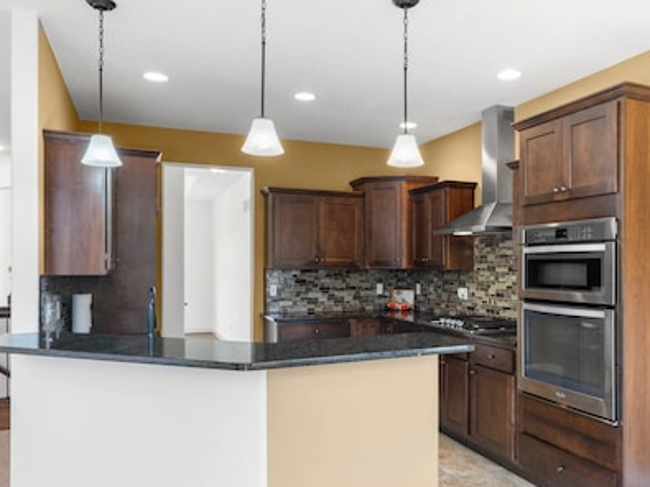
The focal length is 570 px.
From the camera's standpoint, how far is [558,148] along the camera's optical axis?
10.6ft

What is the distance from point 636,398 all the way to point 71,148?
3402 mm

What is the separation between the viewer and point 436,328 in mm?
4483

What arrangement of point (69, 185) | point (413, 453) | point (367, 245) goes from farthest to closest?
1. point (367, 245)
2. point (69, 185)
3. point (413, 453)

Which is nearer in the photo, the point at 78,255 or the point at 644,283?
the point at 644,283

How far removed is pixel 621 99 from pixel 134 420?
2842 millimetres

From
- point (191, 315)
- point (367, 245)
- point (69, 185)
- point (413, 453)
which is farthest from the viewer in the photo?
point (191, 315)

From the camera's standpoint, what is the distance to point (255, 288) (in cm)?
586

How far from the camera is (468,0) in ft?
9.61

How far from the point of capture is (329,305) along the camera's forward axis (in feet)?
19.7

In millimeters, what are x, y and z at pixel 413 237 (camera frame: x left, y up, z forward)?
(-884, 51, 5535)

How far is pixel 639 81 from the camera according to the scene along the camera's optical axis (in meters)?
3.45

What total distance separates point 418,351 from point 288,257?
331 centimetres

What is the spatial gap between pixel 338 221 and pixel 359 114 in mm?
1177

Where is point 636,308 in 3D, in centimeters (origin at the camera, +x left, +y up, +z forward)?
(-162, -34, 279)

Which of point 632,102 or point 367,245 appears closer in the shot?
point 632,102

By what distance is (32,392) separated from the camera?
2844 millimetres

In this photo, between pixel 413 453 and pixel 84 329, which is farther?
pixel 84 329

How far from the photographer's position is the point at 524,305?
11.3 ft

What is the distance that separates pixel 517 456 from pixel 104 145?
3.07 meters

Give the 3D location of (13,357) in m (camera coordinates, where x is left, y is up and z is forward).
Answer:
(1.52, -0.57, 2.92)

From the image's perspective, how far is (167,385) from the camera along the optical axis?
8.20 ft

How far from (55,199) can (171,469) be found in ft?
5.75
